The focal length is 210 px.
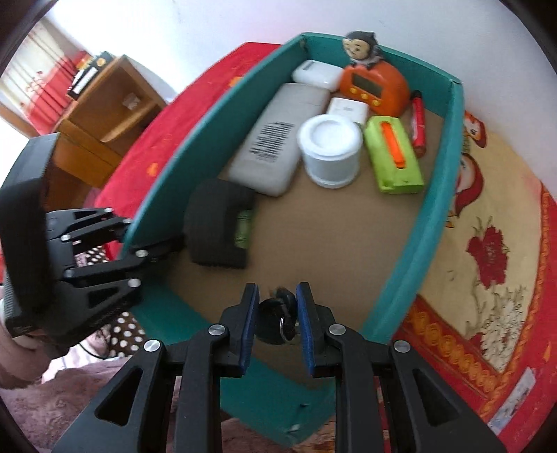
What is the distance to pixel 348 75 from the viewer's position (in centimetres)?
15.9

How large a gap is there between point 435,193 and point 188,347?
0.504ft

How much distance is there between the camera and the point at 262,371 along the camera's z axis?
0.133 metres

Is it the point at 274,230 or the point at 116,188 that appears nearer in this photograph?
the point at 274,230

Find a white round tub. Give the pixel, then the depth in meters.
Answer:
[328,153], 0.125 meters

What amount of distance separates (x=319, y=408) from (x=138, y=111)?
1.402 meters

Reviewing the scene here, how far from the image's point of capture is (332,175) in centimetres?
14.5

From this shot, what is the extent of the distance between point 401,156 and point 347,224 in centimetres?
7.1

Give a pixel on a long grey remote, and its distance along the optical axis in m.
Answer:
[275,146], 0.170 m

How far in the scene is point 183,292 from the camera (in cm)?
17.5

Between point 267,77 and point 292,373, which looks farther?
point 267,77

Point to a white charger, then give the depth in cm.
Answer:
[348,109], 16.0 cm

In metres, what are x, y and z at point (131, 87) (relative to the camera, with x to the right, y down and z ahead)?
(-0.873, -0.867, 0.821)

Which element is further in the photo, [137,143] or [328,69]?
[137,143]

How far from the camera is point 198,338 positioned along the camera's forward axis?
72 millimetres

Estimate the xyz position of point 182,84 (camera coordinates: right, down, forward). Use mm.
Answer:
(-355, -551, 588)

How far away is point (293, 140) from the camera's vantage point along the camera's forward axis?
6.60 inches

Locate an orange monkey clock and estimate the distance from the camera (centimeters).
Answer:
(374,85), 14.8 centimeters

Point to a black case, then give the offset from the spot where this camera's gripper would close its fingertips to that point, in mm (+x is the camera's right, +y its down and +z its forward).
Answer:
[219, 228], offset (-42, -41, 13)

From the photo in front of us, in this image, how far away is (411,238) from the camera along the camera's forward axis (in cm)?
13.3

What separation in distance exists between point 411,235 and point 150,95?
1.255 metres

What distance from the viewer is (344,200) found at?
16.2 centimetres

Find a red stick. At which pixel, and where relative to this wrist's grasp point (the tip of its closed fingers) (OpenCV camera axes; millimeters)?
(417, 118), offset (126, -142, 16)
